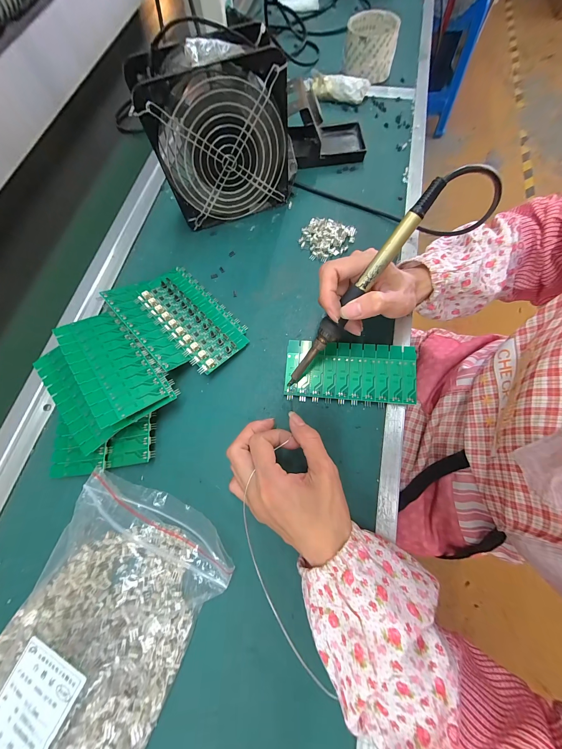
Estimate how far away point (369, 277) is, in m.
0.216
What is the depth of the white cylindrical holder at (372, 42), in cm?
43.0
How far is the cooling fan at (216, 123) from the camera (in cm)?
29.7
